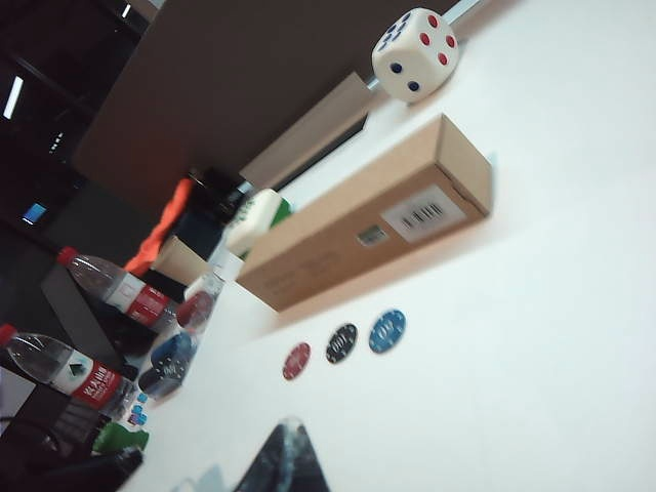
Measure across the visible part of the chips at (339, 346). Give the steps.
True size ≈ 3.8 cm
Edge pixels: (331, 363), (351, 324)
Size in pixels = sqrt((351 - 331)^2 + (363 - 324)^2) = 44 px
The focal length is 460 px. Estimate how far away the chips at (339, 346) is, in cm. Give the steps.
Distance from the camera = focal length * true size / size in pixels = 460 * 3.8 / 44 = 39.7 cm
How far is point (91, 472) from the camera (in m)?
0.339
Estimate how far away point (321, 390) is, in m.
0.394
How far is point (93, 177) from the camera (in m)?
1.190
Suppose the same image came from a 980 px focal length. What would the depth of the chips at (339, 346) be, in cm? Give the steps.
Distance from the camera = focal length * true size / size in pixels = 980 * 3.8 / 44 = 84.6 cm
